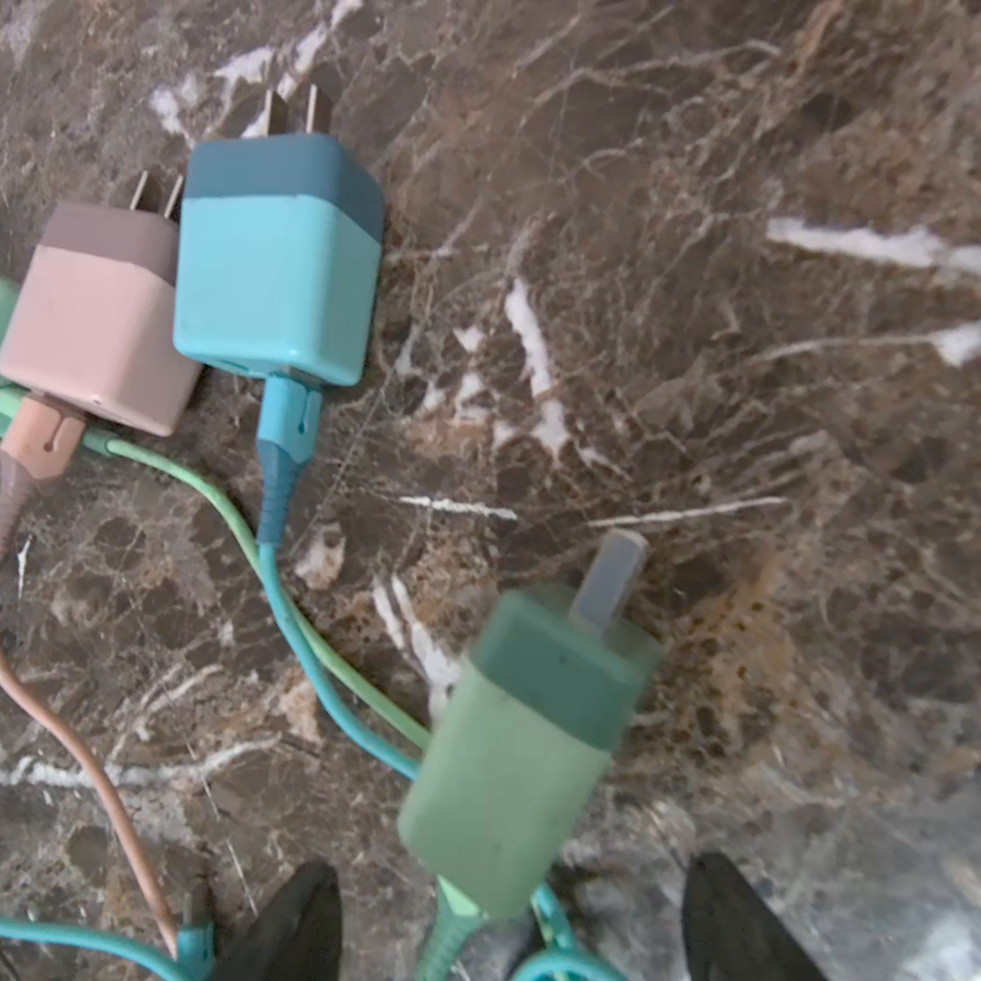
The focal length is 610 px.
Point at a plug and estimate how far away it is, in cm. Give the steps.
Pixel: (560, 665)
Endpoints: (461, 674), (613, 751)
Apparent size = √((613 - 461)² + (751 - 674)²) = 170 px
Physical size ≈ 2.7 cm
Distance from the camera = focal length · physical size / apparent size = 610 · 2.7 / 170 = 9.7 cm
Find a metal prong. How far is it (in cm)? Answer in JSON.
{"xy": [318, 107], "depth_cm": 16.2}
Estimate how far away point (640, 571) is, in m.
0.130
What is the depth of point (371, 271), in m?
0.147
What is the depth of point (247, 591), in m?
0.163
